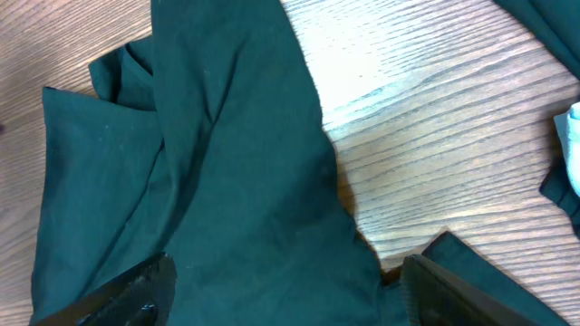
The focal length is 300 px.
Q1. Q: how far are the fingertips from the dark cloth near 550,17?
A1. 254 mm

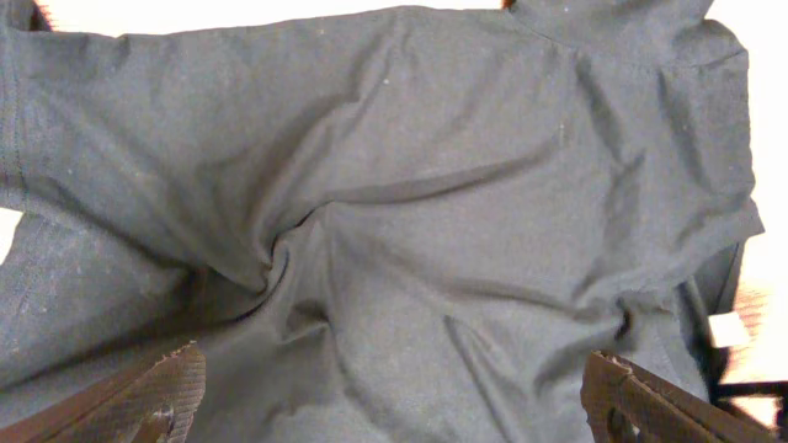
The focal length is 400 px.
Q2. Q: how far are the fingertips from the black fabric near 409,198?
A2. 197 mm

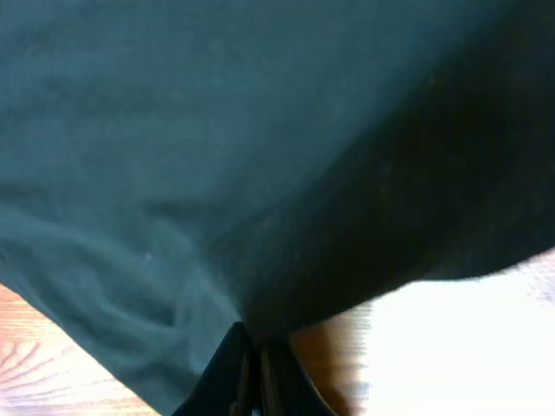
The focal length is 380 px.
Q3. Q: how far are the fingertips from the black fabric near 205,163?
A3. 125 mm

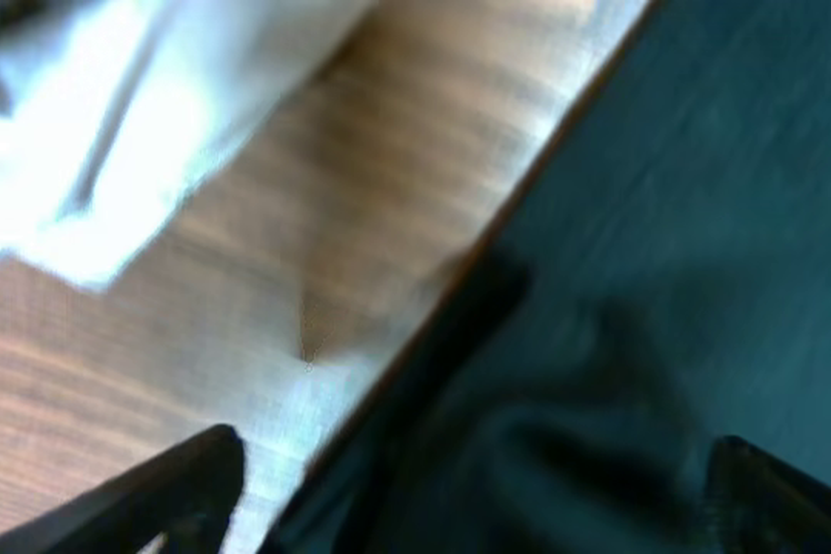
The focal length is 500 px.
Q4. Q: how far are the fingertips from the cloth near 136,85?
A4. 85 mm

